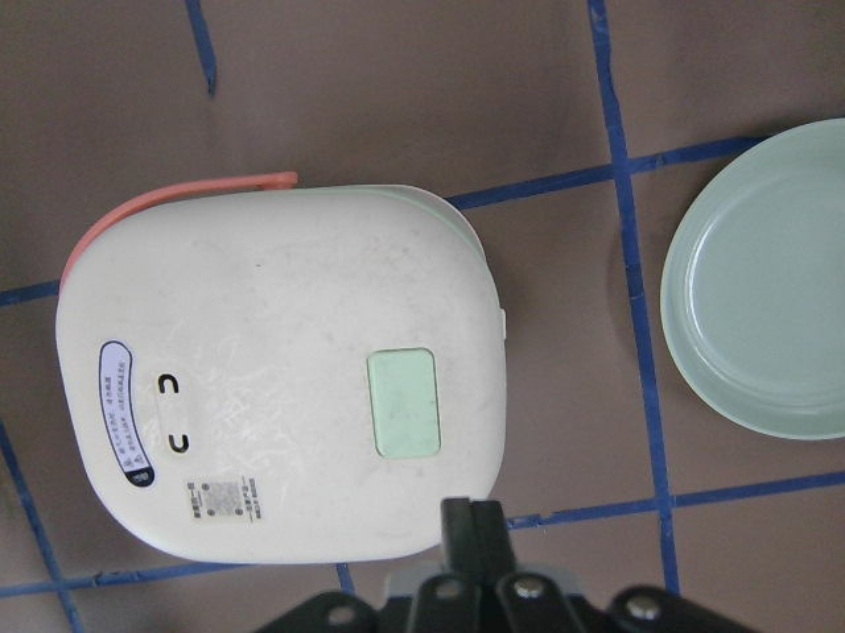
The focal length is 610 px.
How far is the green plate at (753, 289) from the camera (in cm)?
39.1
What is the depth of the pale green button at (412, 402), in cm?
23.8
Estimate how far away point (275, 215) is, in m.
0.233
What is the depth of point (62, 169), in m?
0.414
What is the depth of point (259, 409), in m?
0.241
